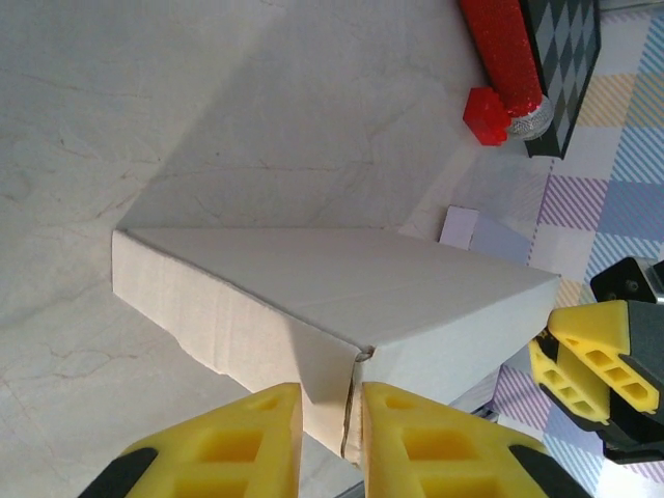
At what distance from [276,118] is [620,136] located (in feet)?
2.256

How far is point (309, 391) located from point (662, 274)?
0.287m

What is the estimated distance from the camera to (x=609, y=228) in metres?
0.661

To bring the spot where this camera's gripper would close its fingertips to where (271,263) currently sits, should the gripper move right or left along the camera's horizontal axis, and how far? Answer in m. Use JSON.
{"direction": "left", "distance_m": 0.021}

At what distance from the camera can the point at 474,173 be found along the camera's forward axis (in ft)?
1.416

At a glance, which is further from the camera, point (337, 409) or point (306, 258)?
point (306, 258)

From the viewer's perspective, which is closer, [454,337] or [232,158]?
[454,337]

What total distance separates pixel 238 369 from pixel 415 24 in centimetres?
28.2

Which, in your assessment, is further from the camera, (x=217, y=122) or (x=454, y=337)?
(x=217, y=122)

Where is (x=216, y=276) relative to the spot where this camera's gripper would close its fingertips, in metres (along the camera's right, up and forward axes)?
(-0.034, 0.027, 0.030)

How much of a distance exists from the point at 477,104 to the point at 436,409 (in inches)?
14.40

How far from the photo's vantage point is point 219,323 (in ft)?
0.401

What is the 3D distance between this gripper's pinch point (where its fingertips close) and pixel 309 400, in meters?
0.009

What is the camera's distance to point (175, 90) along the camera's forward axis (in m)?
0.175

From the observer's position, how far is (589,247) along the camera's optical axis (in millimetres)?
676

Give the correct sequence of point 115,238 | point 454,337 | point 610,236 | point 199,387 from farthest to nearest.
point 610,236
point 199,387
point 115,238
point 454,337

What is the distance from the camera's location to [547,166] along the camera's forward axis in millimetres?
632

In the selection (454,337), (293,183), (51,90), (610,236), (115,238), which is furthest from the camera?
(610,236)

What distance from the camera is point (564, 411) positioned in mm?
252

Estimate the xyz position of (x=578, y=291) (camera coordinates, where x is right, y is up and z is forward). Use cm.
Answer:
(42.5, -6.9, 68.0)

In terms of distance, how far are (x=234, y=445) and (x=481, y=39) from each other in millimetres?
380

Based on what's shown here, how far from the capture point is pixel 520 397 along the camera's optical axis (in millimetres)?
718

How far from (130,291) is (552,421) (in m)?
0.749

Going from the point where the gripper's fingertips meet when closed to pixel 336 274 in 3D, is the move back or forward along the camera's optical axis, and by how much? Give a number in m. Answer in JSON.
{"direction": "forward", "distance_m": 0.055}

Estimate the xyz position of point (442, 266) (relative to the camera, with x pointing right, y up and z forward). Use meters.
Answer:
(0.056, -0.008, 0.197)

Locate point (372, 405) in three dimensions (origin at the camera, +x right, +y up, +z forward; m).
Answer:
(0.009, -0.029, 0.077)

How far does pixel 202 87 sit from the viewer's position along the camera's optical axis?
7.25 inches
